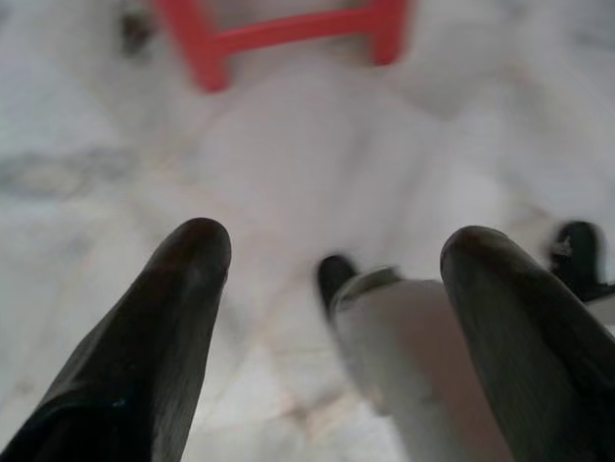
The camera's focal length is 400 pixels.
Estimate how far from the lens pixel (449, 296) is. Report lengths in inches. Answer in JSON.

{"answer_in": 3.8}

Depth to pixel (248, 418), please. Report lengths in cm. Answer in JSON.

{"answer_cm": 60.6}

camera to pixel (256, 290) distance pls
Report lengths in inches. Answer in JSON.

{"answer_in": 23.8}

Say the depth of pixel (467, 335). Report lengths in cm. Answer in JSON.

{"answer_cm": 8.5}

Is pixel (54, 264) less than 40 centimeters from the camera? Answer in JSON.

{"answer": false}

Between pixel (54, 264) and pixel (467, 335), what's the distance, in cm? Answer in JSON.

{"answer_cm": 70.8}

